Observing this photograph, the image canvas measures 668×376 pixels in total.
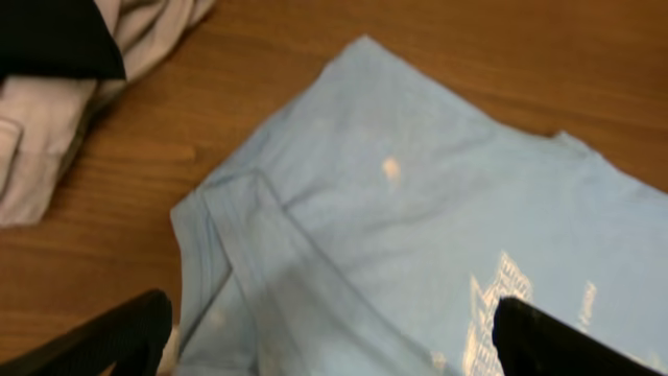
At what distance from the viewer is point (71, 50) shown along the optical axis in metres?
0.14

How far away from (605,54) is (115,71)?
391mm

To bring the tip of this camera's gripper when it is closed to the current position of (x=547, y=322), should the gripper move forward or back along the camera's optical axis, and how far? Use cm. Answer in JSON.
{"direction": "back", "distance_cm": 2.0}

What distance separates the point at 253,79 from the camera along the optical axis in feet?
0.82

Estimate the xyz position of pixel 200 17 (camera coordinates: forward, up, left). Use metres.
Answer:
(0.235, 0.120, 0.094)

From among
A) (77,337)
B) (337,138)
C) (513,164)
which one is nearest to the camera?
(77,337)

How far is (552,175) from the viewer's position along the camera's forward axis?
0.29 m

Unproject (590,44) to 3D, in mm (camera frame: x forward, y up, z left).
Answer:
(309, 133, -234)

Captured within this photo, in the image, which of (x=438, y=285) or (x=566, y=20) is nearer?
(x=438, y=285)

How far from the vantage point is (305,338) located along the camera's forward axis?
239 mm

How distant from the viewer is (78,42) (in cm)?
14.0

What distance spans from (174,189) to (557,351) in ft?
0.75

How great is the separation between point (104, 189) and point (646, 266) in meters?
0.44

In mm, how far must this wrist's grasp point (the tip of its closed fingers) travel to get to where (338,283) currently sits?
156

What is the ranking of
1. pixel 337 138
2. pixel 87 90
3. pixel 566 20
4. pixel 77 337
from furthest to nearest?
pixel 566 20 → pixel 337 138 → pixel 87 90 → pixel 77 337

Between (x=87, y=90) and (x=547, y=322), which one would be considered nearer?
(x=547, y=322)

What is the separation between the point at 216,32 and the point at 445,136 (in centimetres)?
19.2

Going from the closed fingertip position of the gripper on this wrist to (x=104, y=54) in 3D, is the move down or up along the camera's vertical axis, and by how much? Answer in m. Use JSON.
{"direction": "up", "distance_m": 0.094}

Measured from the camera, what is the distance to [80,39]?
0.461ft

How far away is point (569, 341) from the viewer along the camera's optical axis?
2.65 inches

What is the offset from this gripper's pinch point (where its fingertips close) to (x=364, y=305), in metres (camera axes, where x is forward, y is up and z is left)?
(0.154, -0.052, -0.022)

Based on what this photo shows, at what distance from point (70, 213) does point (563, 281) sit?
373 mm

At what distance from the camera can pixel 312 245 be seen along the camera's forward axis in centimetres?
24.6

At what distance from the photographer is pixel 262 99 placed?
0.25m

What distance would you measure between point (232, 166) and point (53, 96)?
0.342 feet

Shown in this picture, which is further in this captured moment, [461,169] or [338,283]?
[461,169]

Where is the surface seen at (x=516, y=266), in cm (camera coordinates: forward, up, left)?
(27.4, -6.4, -14.7)
